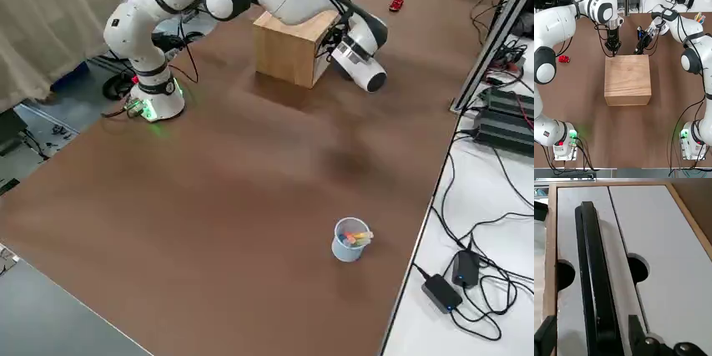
What translation of the gripper, in its own frame, lands the fingertips on the shallow white-fronted drawer at (660, 264)?
A: 2.9 in to the left, then 1.5 in up, then 2.4 in forward B: 2.9 in to the right, then 1.5 in up, then 2.4 in forward C: 2.9 in to the right, then 1.5 in down, then 2.4 in forward D: 2.9 in to the left, then 1.5 in down, then 2.4 in forward
B
Say how far the tool tip is from the long black bar handle at (593, 284).
A: 2.2 in B: 1.2 in
B
